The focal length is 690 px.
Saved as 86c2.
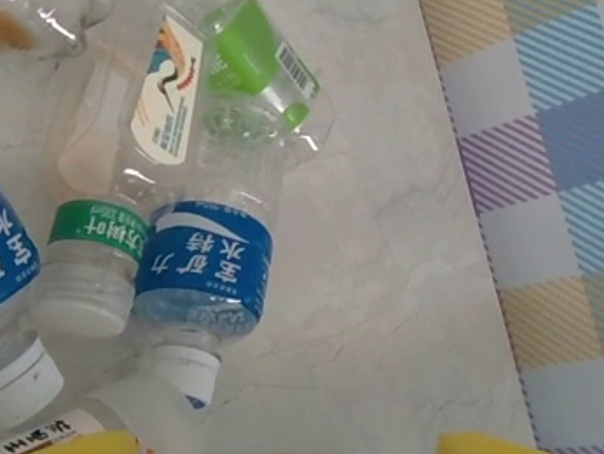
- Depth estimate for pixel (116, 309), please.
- 0.278 m
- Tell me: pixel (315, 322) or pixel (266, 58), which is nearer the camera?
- pixel (266, 58)
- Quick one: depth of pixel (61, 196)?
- 0.323 m
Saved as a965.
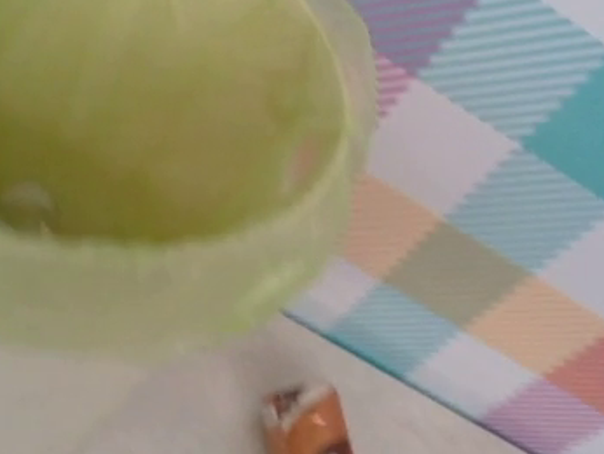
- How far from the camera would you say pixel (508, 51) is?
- 0.440 m
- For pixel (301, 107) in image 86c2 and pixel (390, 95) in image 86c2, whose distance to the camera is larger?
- pixel (390, 95) in image 86c2
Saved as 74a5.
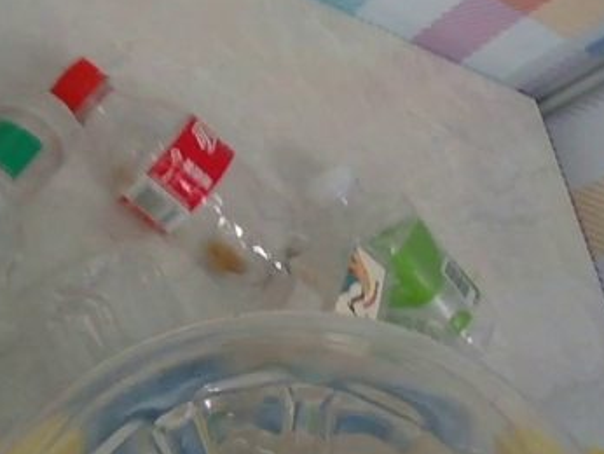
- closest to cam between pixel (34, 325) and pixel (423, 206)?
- pixel (34, 325)
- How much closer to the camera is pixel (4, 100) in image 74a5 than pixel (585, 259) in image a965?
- 0.176 m
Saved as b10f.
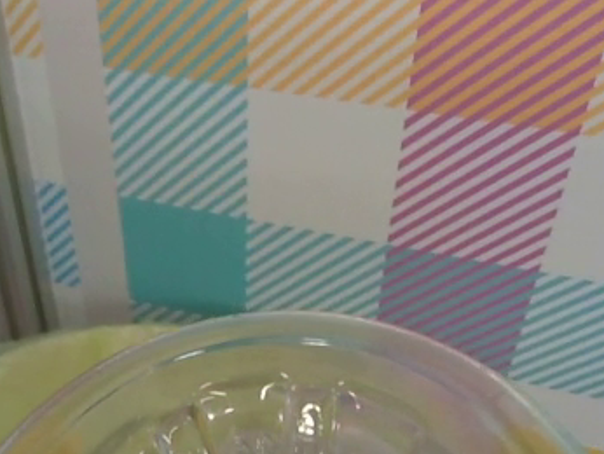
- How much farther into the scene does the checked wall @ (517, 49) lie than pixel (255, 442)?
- 0.250 m
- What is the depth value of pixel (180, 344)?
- 0.087 m
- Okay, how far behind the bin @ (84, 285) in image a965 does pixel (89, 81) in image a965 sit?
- 0.231 m
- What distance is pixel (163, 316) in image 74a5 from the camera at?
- 0.371 m
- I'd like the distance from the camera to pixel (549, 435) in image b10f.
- 0.079 m
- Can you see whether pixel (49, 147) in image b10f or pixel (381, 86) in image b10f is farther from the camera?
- pixel (49, 147) in image b10f
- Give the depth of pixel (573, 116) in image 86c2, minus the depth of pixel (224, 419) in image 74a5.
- 0.623 m
